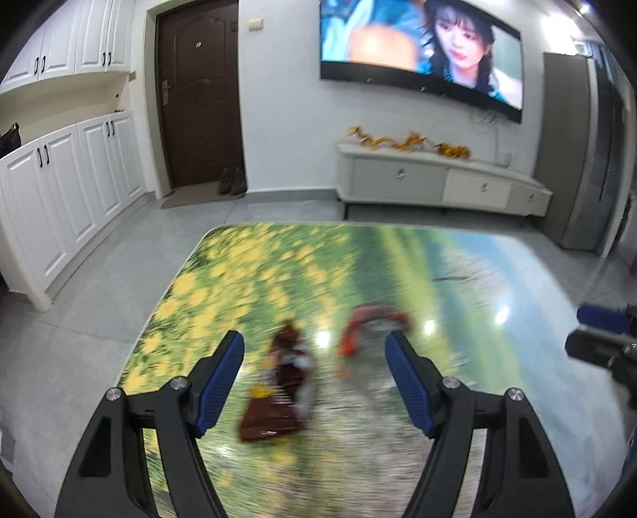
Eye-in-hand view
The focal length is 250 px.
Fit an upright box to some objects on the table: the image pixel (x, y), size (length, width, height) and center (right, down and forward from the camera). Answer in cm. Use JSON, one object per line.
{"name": "red curved object", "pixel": [361, 314], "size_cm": [7.8, 3.3, 3.1], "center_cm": [4.6, 5.8, 20.4]}

